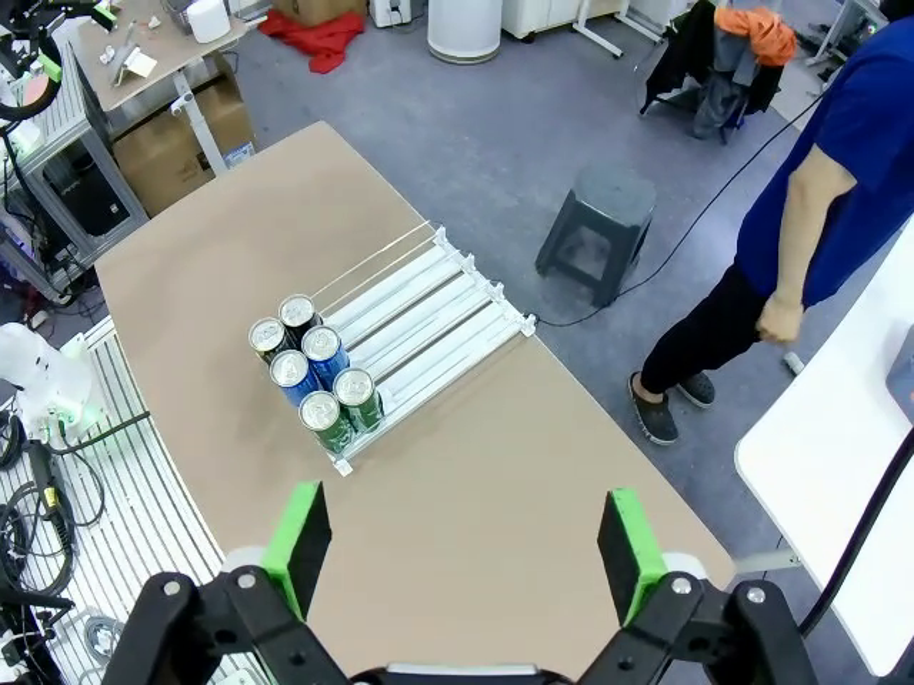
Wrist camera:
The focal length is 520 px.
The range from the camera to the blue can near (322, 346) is 660 mm.
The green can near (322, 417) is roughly 45 mm across.
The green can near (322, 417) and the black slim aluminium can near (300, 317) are 157 mm apart.
